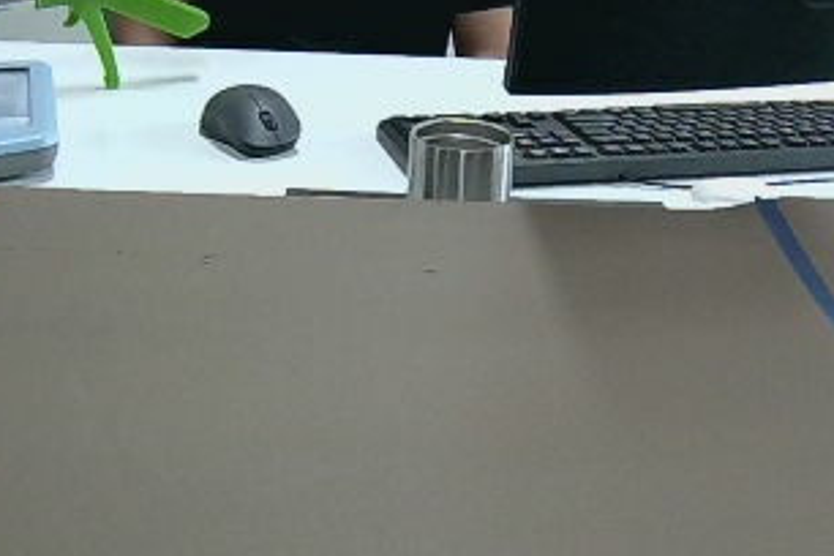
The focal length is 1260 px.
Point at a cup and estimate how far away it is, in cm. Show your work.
Location: (459, 153)
Edge pixels: (407, 159), (511, 159)
Apparent size = 511 - 407 = 104 px
Actual size ≈ 5.6 cm
Distance from the camera = focal length × actual size / apparent size = 1260 × 5.6 / 104 = 67.8 cm
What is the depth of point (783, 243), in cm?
61.4
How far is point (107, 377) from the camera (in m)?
0.468
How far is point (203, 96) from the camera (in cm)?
114.5
